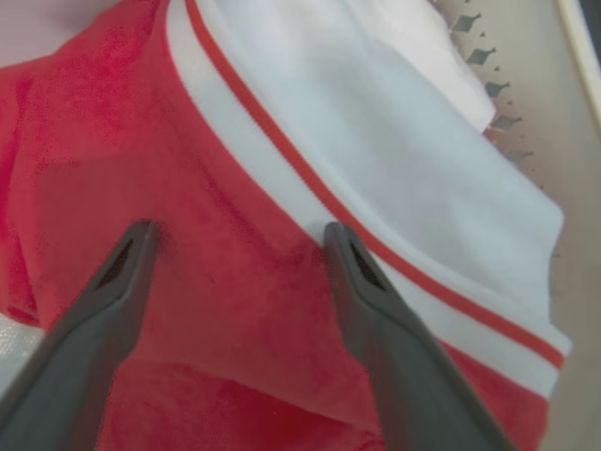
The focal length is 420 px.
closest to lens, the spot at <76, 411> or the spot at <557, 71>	The spot at <76, 411>
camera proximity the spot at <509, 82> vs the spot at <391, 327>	The spot at <391, 327>
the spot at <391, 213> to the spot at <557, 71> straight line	3 inches
